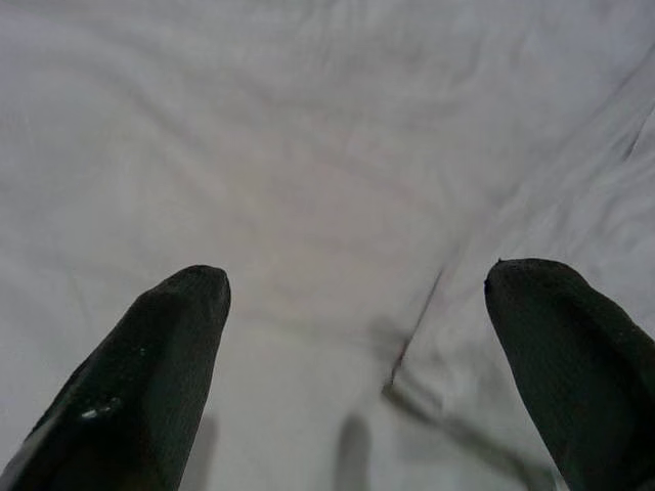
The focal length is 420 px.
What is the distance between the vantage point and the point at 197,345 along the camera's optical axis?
0.258 ft

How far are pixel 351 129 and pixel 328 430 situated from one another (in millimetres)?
183

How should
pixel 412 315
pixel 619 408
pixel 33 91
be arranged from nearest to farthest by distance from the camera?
pixel 619 408
pixel 412 315
pixel 33 91

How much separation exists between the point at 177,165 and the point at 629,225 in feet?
0.913

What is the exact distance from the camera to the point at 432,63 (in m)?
0.305

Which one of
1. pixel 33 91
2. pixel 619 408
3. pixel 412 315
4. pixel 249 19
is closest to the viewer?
pixel 619 408

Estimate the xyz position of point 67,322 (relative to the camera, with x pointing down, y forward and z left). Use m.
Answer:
(0.038, 0.203, 0.131)

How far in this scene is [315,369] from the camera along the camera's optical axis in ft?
0.679

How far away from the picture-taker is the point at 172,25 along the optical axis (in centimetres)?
29.9

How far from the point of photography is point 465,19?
32.6 cm

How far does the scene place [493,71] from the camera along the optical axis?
12.02 inches

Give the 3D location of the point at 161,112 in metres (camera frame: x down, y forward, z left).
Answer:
(-0.086, 0.266, 0.110)

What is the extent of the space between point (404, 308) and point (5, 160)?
0.244m

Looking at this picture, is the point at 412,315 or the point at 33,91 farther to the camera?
the point at 33,91

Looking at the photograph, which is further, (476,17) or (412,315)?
(476,17)

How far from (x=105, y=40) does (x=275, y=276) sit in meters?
0.213

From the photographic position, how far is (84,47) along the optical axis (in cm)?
28.1

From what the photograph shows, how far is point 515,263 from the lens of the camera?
3.71 inches

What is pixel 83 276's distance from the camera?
21.4 centimetres

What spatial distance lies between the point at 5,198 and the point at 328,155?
185 mm

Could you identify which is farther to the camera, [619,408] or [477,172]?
[477,172]

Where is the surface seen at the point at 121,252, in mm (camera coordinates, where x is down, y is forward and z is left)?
(3, 222, 114)

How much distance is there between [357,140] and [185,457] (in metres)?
0.227
